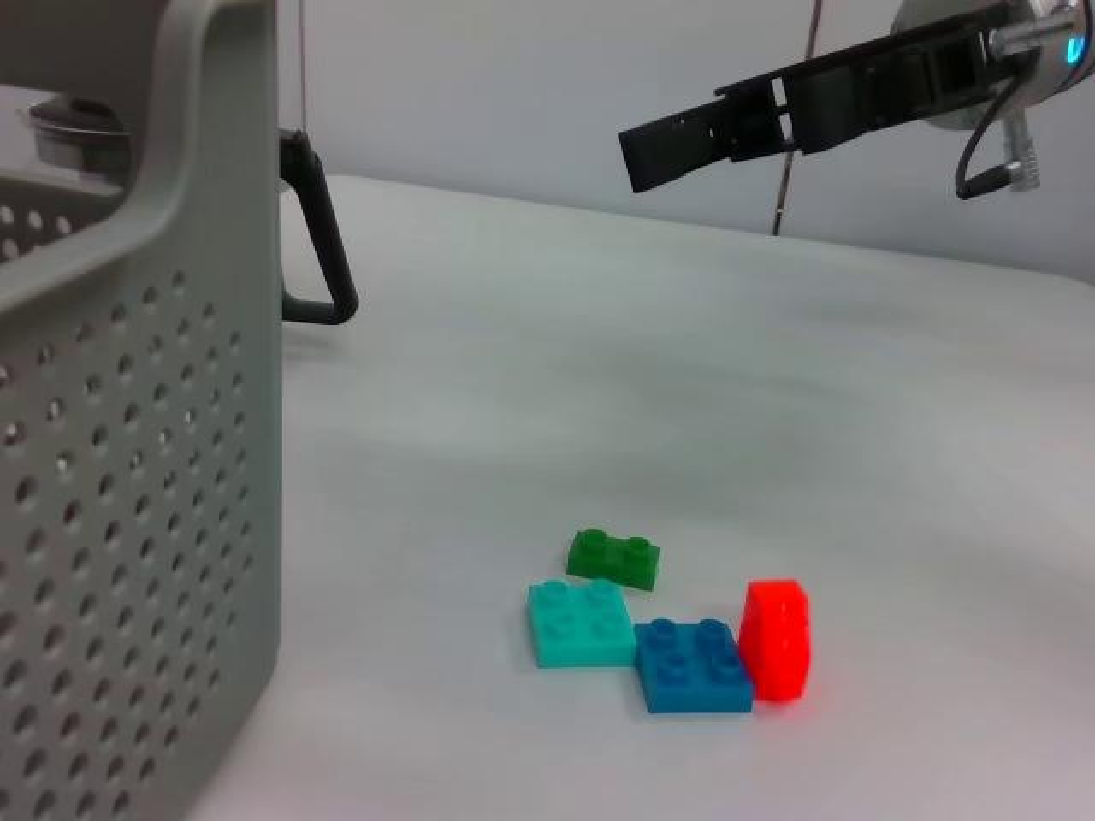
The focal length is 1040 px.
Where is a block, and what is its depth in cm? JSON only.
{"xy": [690, 666], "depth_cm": 31.9}
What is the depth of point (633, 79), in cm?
80.5
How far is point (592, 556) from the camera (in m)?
0.371
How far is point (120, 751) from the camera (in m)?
0.218
